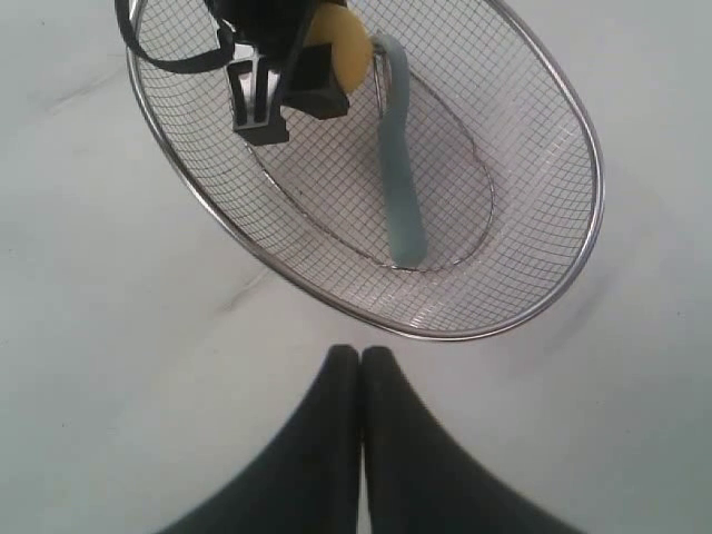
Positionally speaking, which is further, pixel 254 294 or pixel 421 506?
pixel 254 294

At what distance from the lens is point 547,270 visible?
1.049ft

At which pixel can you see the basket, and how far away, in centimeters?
(555, 111), 34.1 centimeters

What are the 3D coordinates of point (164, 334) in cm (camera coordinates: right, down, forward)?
(-12.1, 5.7, 34.8)

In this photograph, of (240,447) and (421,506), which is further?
(240,447)

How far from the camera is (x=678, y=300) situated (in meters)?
0.375

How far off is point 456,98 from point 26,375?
331 millimetres

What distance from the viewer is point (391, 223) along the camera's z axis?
36.3 centimetres

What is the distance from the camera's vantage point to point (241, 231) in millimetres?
304

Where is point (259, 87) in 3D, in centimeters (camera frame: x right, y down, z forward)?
(-4.0, -6.6, 23.2)

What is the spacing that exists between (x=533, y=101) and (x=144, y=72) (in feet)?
0.793

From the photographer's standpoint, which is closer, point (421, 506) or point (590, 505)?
point (421, 506)

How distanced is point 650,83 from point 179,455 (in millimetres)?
410

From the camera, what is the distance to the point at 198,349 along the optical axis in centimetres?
34.8

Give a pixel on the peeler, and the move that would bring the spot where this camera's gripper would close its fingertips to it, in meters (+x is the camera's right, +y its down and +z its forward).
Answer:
(398, 167), offset (0.028, -0.085, 0.246)

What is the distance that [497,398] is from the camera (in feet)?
1.170

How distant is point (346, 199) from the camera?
37.2 centimetres

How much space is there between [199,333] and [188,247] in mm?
56

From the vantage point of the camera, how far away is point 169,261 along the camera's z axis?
1.169ft
